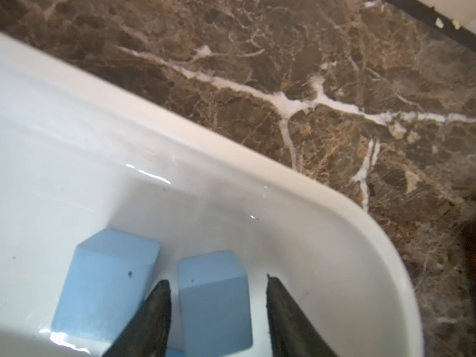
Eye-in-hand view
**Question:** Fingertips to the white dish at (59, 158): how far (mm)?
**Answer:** roughly 98 mm

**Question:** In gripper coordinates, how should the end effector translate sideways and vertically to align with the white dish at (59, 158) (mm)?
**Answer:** The gripper should go 80 mm left and 49 mm up.

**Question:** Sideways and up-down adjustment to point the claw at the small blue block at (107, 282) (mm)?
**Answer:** It needs 43 mm left and 19 mm up.

